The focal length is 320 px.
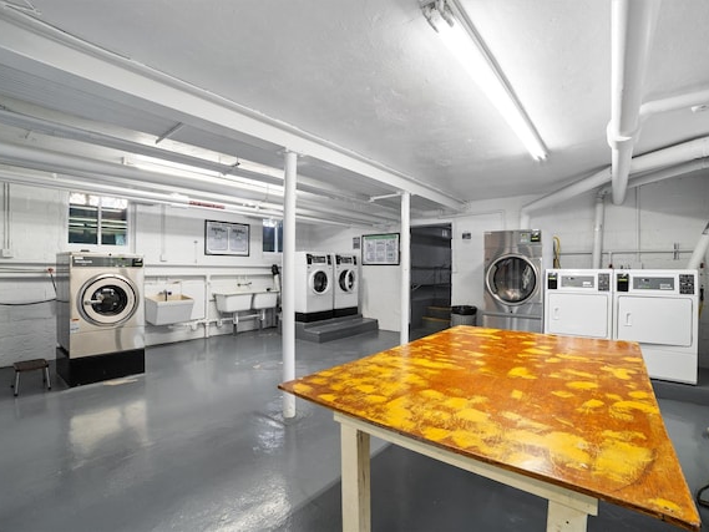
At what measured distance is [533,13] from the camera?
5.27ft

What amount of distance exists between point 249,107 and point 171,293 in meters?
4.39

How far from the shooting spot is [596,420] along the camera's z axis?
112 cm

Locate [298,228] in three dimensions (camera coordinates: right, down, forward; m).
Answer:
(-1.44, -0.96, 8.36)

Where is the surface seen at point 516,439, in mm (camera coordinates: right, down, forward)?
(512, 546, 1001)

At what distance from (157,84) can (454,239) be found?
5.34 metres

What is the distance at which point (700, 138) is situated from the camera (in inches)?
117

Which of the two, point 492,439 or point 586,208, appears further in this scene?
point 586,208

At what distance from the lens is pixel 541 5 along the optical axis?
5.12ft

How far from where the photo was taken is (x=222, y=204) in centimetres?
525

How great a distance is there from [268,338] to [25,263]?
3.60m

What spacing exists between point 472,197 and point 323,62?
14.8 ft

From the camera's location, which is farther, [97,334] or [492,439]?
[97,334]

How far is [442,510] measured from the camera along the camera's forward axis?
1790 mm

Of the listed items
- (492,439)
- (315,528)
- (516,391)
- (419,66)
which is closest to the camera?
(492,439)

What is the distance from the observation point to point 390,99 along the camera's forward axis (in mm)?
2466

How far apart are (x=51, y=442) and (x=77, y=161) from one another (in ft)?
8.53

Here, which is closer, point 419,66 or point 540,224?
point 419,66

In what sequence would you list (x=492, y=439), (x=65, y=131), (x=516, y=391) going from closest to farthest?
(x=492, y=439) → (x=516, y=391) → (x=65, y=131)

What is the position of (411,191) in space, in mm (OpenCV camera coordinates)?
(833, -1079, 4628)

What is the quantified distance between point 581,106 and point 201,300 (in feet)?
20.6

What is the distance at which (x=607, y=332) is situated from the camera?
12.1 ft

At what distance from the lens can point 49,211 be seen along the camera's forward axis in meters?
4.67
